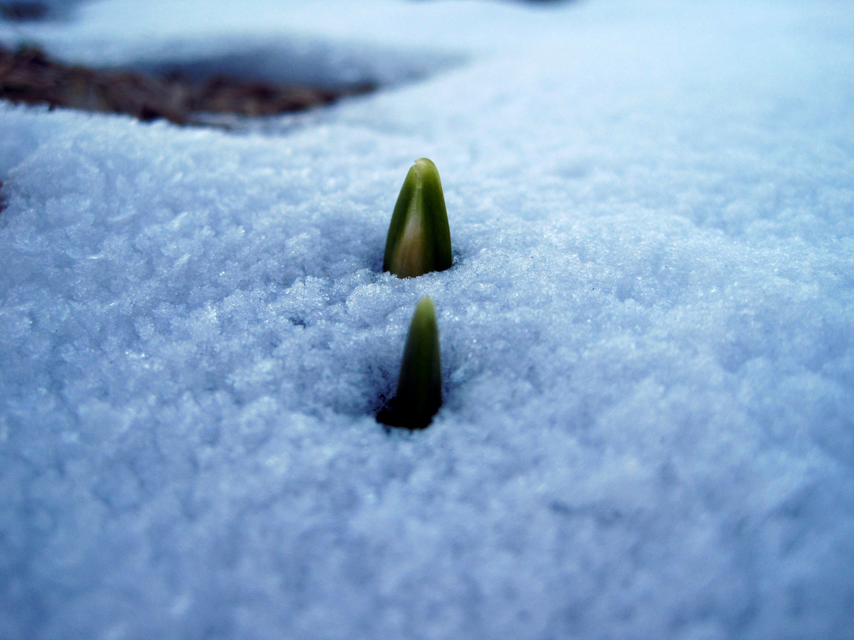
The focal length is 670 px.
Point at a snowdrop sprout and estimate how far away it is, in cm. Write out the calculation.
Position in the image: (417, 373)
Opposite edges: (410, 426), (428, 296)
Size in pixels = √((428 − 410)² + (426 − 296)²) = 131 px
True size ≈ 2.5 cm
Distance = focal length × true size ÷ size in pixels = 670 × 2.5 ÷ 131 = 12.8 cm
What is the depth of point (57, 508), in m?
0.12
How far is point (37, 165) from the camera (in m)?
0.18
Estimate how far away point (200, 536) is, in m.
0.11
